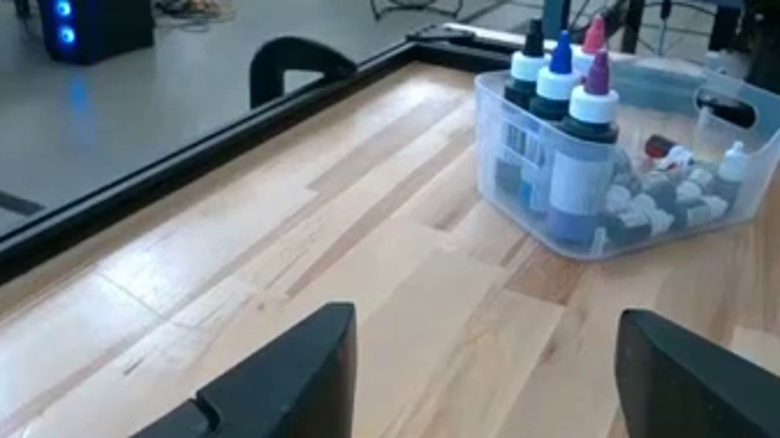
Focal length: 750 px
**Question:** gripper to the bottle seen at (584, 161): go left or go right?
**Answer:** right

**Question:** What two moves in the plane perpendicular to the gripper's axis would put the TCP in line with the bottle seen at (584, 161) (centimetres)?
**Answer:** 7.8 centimetres right and 6.6 centimetres down

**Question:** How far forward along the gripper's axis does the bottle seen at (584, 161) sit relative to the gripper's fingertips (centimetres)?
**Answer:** 33.3 centimetres

